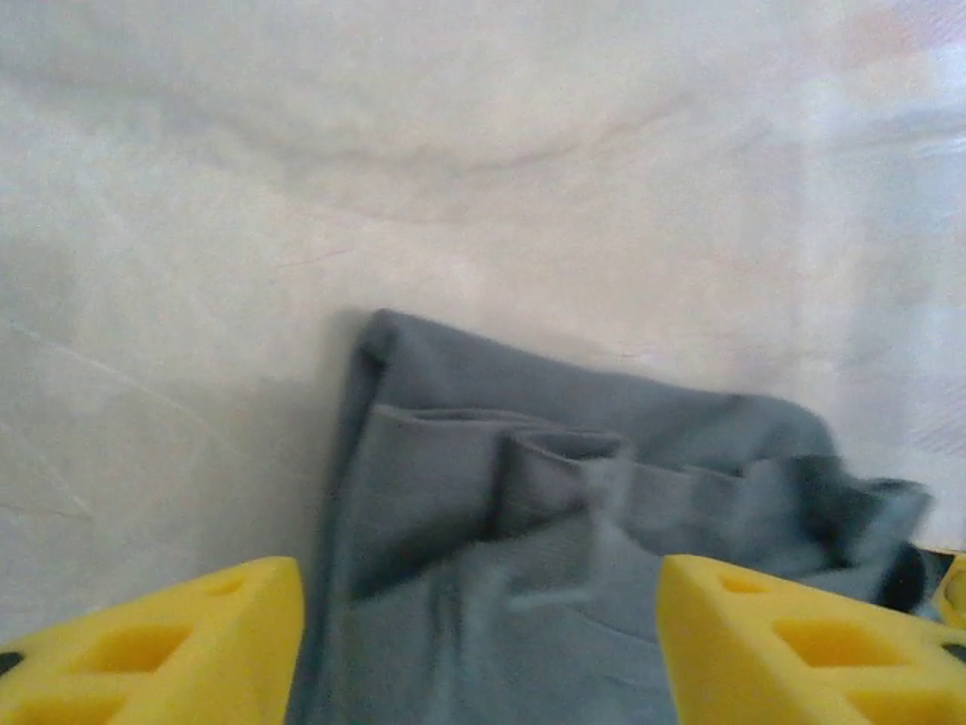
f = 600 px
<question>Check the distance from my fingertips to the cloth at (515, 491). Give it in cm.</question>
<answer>Estimated at 4.3cm.</answer>
